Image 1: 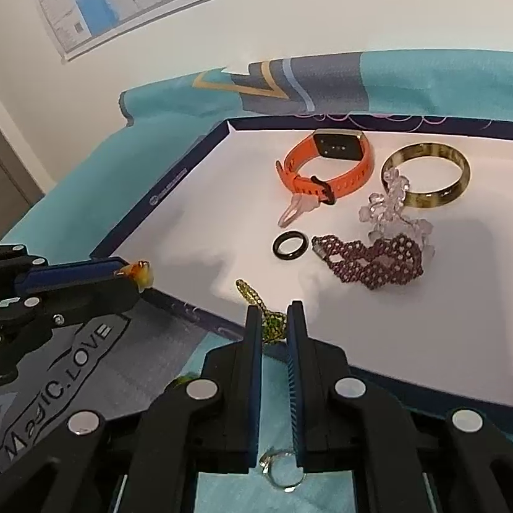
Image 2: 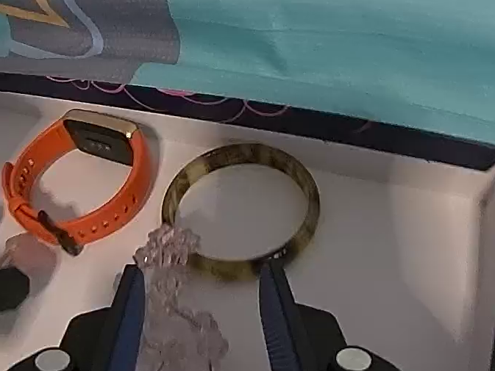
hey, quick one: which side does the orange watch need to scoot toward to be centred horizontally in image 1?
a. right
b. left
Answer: b
